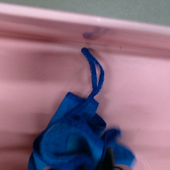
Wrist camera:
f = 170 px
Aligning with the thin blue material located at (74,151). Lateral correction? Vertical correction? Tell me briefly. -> Approximately 0.5 inches left and 0.4 inches up.
